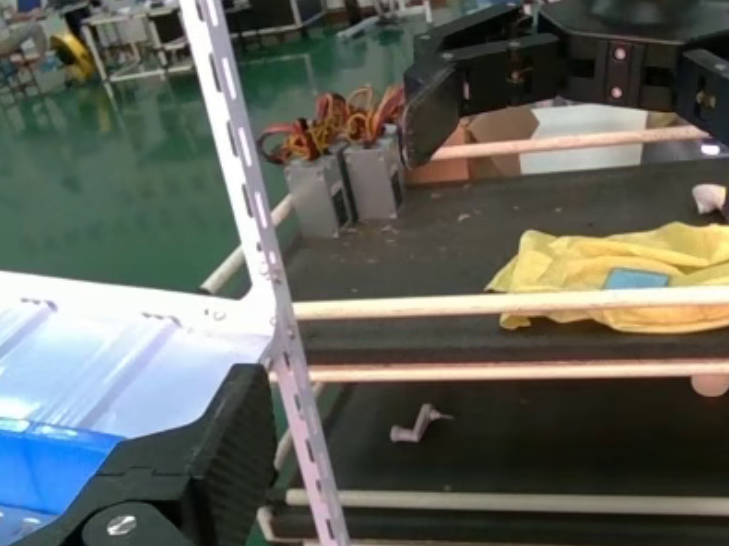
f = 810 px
Need depth of point (322, 225) from the camera. [metres] No need to be exact.
1.7
At what distance from the camera does point (15, 395) appear in metres? No need to be exact.
0.6
Find the depth of point (39, 379). [metres] No need to be exact.
0.7
How far apart are point (309, 161) and point (331, 323) in real space, point to point in metres? No need to be exact.
0.5
distance point (39, 379) and point (322, 225)
[metres] No need to be exact.
1.1
How far are point (257, 467) and point (371, 178) from each other in metres? No need to be exact.
1.6
Which one is more in the foreground, point (371, 178) or point (331, 323)?
point (331, 323)
Distance of point (257, 467) from camera < 0.09 m?
Nope.
